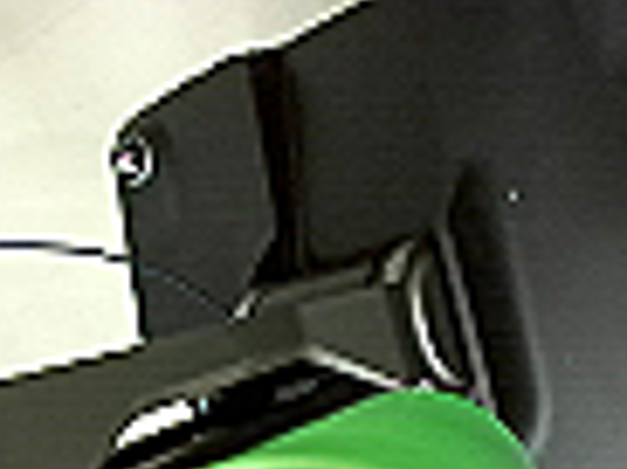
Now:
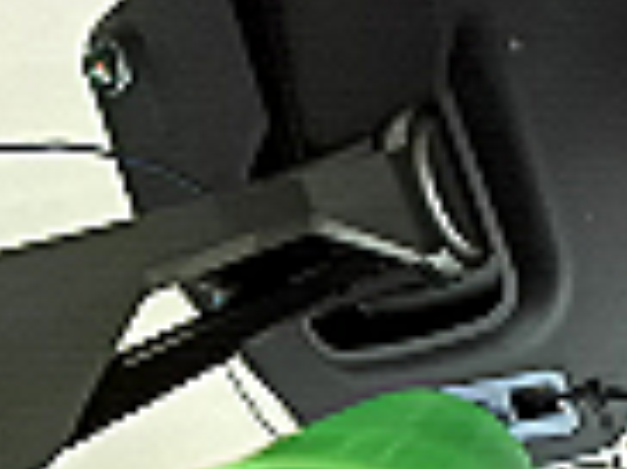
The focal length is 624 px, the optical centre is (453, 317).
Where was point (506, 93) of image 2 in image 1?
[502, 238]
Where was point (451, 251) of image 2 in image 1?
[434, 381]
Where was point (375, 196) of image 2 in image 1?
[367, 329]
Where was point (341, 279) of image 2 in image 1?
[325, 403]
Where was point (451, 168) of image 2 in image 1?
[443, 300]
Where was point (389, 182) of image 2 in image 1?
[382, 315]
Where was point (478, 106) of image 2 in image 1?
[475, 247]
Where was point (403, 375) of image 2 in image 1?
out of view
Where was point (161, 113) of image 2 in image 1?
[176, 215]
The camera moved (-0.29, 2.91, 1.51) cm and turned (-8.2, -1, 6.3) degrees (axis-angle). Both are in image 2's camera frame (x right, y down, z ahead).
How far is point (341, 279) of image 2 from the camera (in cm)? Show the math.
Same point in image 1: (325, 403)
Lens distortion: small
Without the rotation = (325, 403) rotated by (8.2, 1, -6.3) degrees = (343, 326)
Shift in y = 326 − 279 = 47 px
Pixels from centre = 326 − 317 = 9 px
Depth = (focal length × move down − pixels from centre × move ahead) / shift = (624 × 2.91 − 9 × 1.51) / 47 = (1815.84 − 13.59) / 47 = 1802.25 / 47 = 38.3 cm
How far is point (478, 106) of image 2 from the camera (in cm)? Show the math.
Same point in image 1: (475, 247)
Lens distortion: small
Without the rotation = (475, 247) rotated by (8.2, 1, -6.3) degrees = (474, 152)
Shift in y = 152 − 106 = 46 px
Pixels from centre = 152 − 317 = -165 px
Depth = (focal length × move down − pixels from centre × move ahead) / shift = (624 × 2.91 − (-165) × 1.51) / 46 = (1815.84 − (-249.15)) / 46 = 2064.99 / 46 = 44.9 cm
